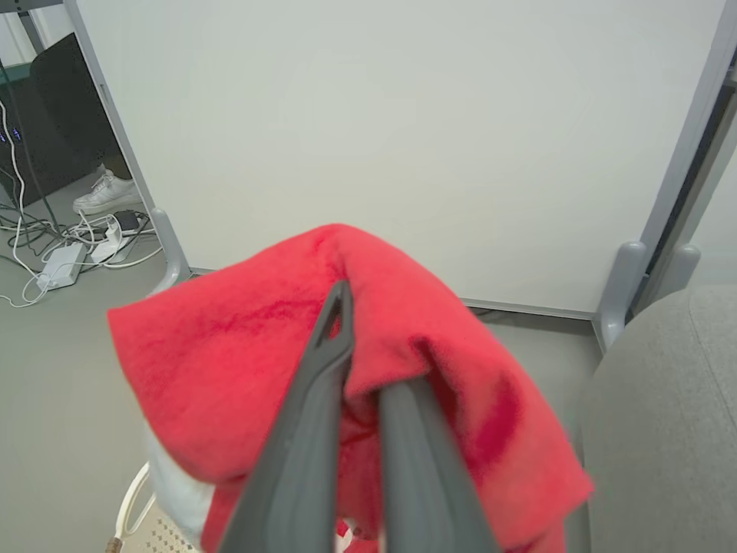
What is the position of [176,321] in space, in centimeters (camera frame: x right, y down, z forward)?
(-4.6, 1.1, 8.9)

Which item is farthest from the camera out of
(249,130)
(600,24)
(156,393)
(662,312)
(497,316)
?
(497,316)

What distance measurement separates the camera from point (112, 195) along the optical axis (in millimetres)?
1429

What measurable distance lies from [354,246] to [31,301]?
4.239ft

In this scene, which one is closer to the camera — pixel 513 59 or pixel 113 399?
pixel 513 59

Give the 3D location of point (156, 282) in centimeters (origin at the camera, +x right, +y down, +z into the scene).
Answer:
(-58.4, 1.6, 101.6)

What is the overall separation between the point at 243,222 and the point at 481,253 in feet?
1.622

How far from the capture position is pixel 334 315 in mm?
85

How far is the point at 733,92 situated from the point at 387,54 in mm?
463

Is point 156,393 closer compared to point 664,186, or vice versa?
point 156,393

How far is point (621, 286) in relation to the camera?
0.659m

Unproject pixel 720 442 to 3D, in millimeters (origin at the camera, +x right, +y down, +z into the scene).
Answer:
(250, 118, 255)

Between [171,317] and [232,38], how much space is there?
0.645 meters

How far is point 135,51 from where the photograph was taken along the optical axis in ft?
2.057

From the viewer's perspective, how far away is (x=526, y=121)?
1.793 feet

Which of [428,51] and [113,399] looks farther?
[113,399]

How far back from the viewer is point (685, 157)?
20.43 inches

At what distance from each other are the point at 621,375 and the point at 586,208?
0.304 meters

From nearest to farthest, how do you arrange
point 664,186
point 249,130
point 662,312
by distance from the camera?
point 662,312, point 664,186, point 249,130

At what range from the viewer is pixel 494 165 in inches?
23.45

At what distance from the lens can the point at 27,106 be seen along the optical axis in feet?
4.504

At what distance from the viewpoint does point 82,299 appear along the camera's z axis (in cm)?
97.8

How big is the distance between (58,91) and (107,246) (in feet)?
2.129
